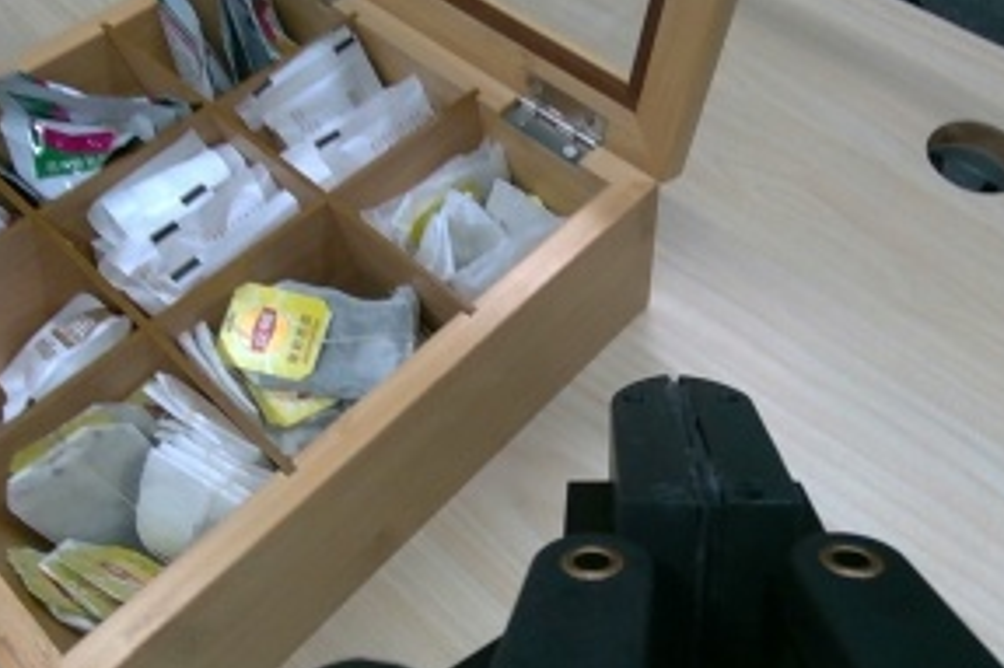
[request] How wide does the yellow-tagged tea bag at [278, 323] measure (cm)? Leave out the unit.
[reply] 3.1
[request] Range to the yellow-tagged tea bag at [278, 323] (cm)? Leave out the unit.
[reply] 24.4
